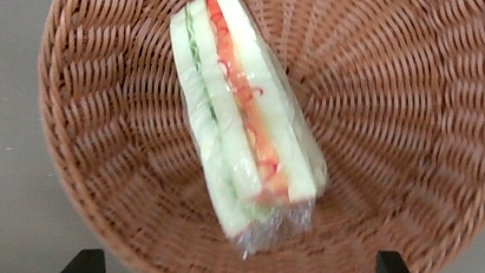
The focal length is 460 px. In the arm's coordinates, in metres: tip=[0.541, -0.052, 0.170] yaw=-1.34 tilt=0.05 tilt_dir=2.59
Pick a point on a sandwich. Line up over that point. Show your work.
Sandwich: at (241, 125)
Where the gripper would land: (254, 207)
Error right in the image ≈ -0.008 m
Error up in the image ≈ 0.033 m
Image right, in the arm's axes = (cos(yaw), sin(yaw)) = (cos(-1.34), sin(-1.34)) = (0.229, -0.973)
Image up, in the arm's axes = (-sin(yaw), cos(yaw)) = (0.973, 0.229)
Move = error right × image right + error up × image up = -0.008 × (0.229, -0.973) + 0.033 × (0.973, 0.229) = (0.030, 0.015) m
Target = tip + move = (0.541, -0.052) + (0.030, 0.015) = (0.571, -0.037) m
Length of the move = √(0.030² + 0.015²) = 0.034 m
Lined up already (within 0.02 m)? 0.034 ≥ 0.02, so no
